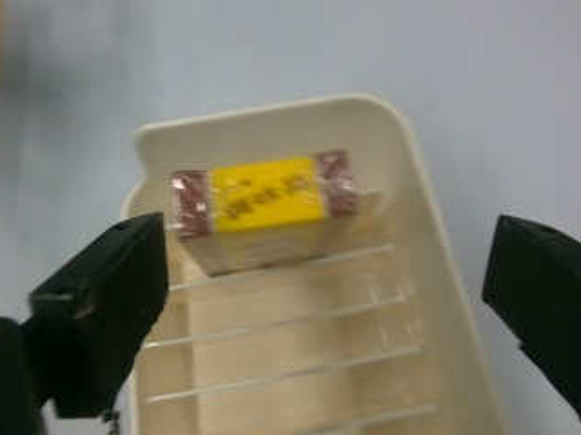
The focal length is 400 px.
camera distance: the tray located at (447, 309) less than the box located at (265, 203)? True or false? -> False.
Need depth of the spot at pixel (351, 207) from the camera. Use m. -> Around 0.130 metres.
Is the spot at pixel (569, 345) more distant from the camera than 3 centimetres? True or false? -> True.
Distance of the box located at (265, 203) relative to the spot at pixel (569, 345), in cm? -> Around 8.5 centimetres.
